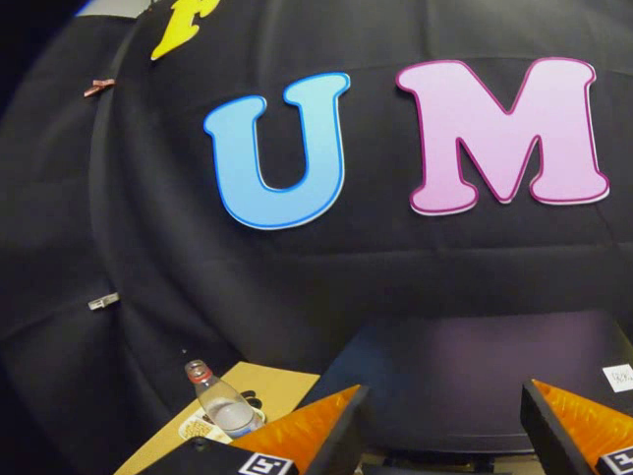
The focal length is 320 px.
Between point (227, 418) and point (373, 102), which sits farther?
point (373, 102)

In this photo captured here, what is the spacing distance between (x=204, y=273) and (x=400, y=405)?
556 mm

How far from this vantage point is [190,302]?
28.56 inches

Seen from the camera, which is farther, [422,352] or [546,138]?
[546,138]

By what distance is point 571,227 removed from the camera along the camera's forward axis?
16.37 inches

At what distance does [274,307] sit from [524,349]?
1.605 feet

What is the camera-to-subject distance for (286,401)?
52.9 cm

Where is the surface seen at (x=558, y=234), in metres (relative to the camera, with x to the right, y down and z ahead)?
(0.398, -0.010, 0.427)

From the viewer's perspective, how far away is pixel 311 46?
21.42 inches

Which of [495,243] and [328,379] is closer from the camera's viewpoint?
[328,379]

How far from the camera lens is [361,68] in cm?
51.4

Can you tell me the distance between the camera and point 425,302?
0.534 metres

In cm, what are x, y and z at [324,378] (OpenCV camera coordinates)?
(-0.3, 16.3, 30.7)

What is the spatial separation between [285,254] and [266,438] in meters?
0.522

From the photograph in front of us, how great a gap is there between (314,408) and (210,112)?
2.275 ft

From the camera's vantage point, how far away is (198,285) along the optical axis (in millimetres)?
697

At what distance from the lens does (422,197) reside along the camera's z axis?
506mm

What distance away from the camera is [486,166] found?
459mm

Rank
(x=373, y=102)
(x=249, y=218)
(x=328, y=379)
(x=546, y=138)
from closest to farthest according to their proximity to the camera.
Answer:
(x=328, y=379), (x=546, y=138), (x=373, y=102), (x=249, y=218)

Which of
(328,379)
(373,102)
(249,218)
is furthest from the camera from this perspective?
(249,218)

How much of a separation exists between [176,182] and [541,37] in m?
0.810

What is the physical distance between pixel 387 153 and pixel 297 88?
9.40 inches

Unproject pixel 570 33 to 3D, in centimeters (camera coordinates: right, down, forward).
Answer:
(40.5, -46.9, 34.7)
